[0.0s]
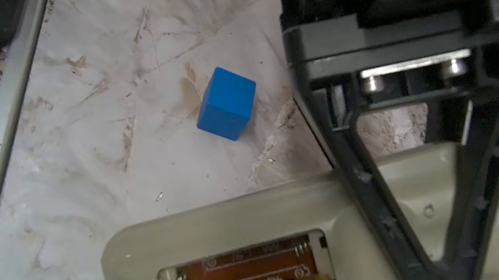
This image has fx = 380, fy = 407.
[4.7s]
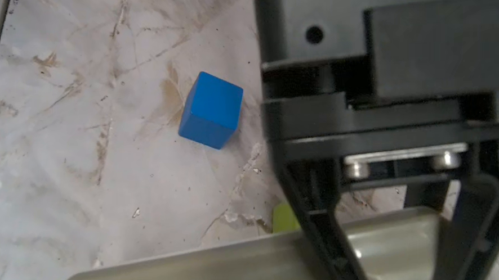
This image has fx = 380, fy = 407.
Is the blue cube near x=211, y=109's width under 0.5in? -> no
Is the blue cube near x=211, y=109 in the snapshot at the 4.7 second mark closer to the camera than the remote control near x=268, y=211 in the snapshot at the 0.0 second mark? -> no
